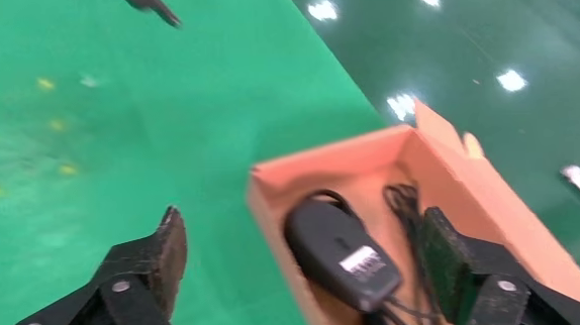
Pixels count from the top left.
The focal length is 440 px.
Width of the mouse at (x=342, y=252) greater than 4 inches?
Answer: nope
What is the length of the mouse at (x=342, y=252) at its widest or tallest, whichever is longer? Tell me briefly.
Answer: At its longest, the mouse at (x=342, y=252) measures roughly 4.0 inches.
